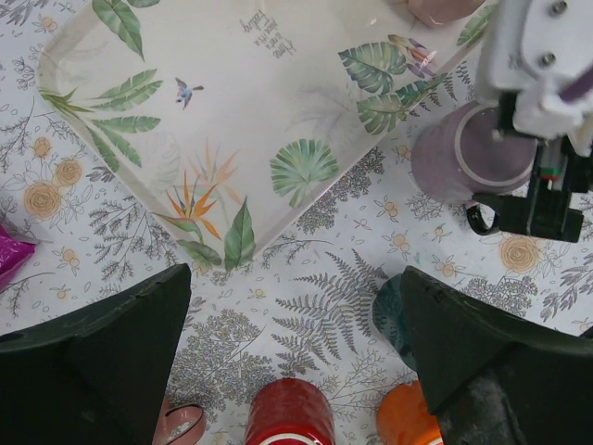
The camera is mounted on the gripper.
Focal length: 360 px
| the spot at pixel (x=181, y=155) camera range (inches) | 14.8 |
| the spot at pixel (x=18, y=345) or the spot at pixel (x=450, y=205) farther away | spot at pixel (x=450, y=205) |
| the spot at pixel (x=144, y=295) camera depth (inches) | 4.1 |
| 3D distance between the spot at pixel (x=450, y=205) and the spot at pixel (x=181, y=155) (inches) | 11.3 |
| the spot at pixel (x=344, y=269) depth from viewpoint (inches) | 14.9 |
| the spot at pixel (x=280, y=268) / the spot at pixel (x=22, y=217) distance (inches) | 11.0 |
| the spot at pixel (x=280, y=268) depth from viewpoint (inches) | 14.9 |
